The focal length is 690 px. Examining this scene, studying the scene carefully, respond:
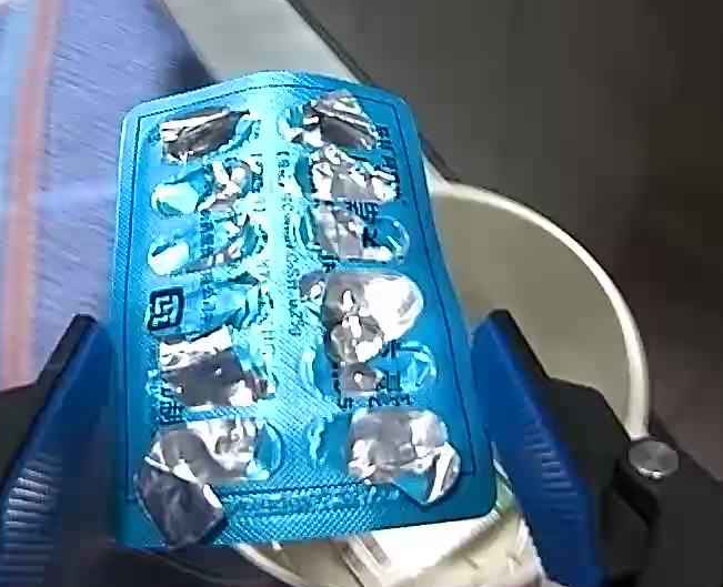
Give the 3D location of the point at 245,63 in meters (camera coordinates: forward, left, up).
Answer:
(1.085, 0.192, 0.381)

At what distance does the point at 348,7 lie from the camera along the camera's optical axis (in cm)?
91.8

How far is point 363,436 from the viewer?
0.337ft

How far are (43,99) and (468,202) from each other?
18.2cm

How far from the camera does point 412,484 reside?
10.1 cm

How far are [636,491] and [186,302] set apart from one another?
0.075 m

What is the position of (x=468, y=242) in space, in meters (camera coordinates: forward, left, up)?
(0.318, -0.050, 0.023)

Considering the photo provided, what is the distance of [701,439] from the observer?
1.965ft

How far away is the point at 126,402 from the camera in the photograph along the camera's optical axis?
10.6 centimetres

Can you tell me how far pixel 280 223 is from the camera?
0.117 m

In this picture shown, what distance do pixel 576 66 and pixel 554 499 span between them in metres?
0.510

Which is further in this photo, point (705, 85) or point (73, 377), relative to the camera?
point (705, 85)

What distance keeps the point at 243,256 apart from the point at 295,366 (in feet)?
0.071

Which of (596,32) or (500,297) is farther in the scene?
(596,32)

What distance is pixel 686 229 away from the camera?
0.492 m

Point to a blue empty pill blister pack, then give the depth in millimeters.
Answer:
(294, 301), 111 millimeters

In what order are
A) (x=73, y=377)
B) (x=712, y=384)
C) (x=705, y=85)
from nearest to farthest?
(x=73, y=377) < (x=705, y=85) < (x=712, y=384)

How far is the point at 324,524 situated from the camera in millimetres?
96
